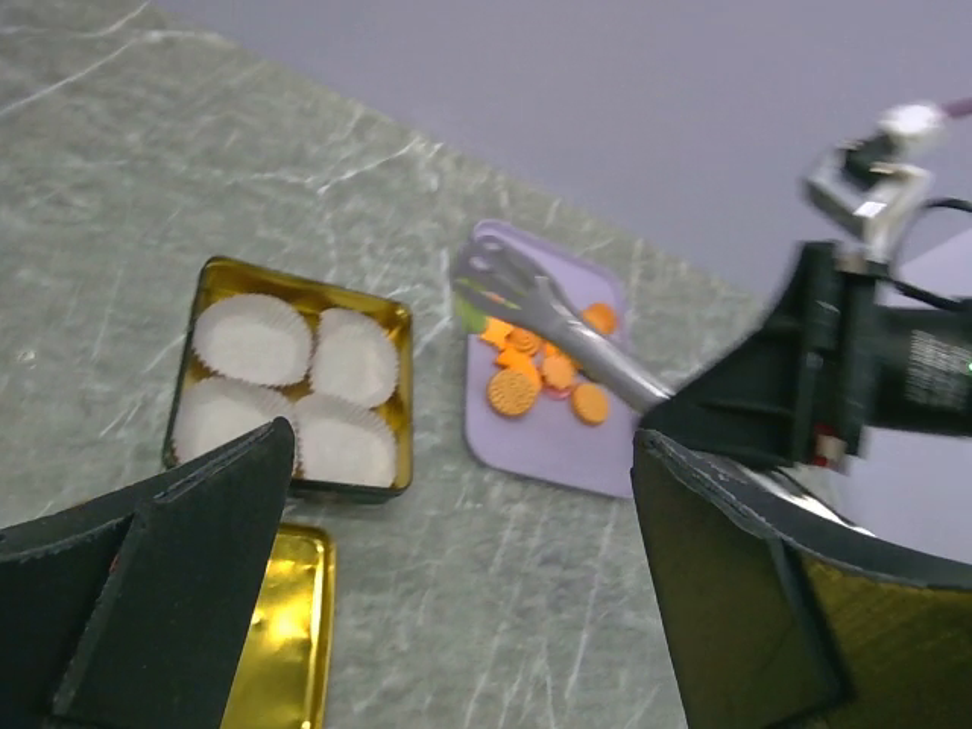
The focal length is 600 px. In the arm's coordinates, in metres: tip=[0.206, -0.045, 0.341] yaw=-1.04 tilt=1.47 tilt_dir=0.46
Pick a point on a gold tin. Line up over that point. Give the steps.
Gold tin: at (224, 277)
Where the gripper would land: (212, 623)
Gap right in the image ≈ -0.057 m, after correcting for the viewing angle (in raw pixels, the point is right of the landing spot)
Gap up in the image ≈ 0.239 m
Image right, in the arm's axes = (cos(yaw), sin(yaw)) = (cos(-1.04), sin(-1.04)) = (0.506, -0.862)
Image up, in the arm's axes = (-sin(yaw), cos(yaw)) = (0.862, 0.506)
Move = gap right * image right + gap up * image up = -0.057 * (0.506, -0.862) + 0.239 * (0.862, 0.506) = (0.177, 0.170) m
Target = tip + move = (0.206, -0.045) + (0.177, 0.170) = (0.383, 0.125) m
Length of the move = sqrt(0.177^2 + 0.170^2) = 0.245 m
Lined up already (within 0.02 m)? 0.245 >= 0.02, so no
